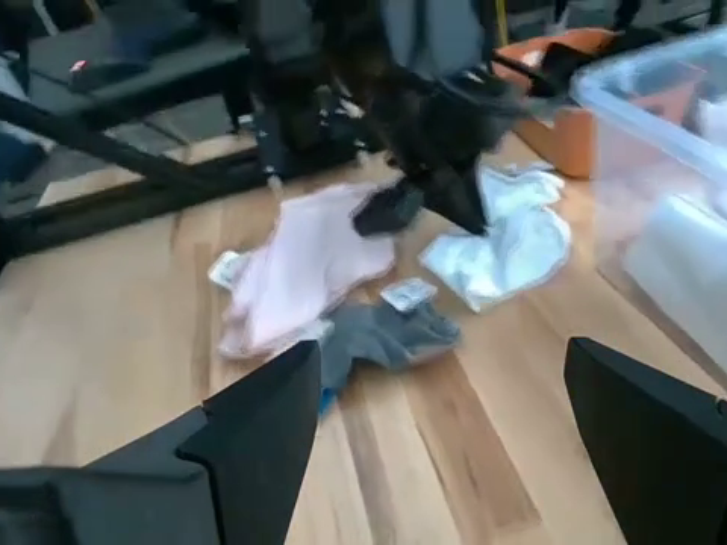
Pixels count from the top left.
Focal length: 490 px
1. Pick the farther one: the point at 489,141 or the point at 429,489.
point at 489,141
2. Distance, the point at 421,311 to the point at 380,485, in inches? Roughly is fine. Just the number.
5
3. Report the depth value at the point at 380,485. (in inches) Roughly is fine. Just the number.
11
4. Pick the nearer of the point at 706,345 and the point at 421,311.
point at 706,345
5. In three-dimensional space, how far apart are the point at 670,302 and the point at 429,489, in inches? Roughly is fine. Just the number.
8
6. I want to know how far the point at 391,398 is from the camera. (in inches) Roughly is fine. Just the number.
13
